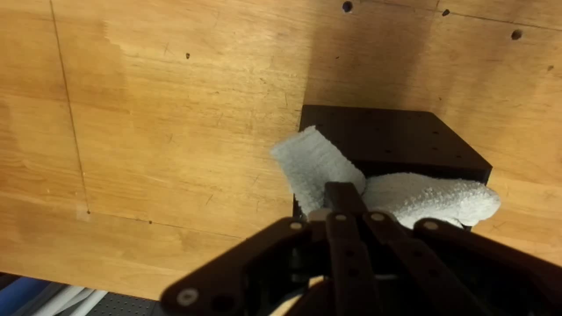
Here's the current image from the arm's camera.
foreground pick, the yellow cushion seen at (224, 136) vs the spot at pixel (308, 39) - not in view
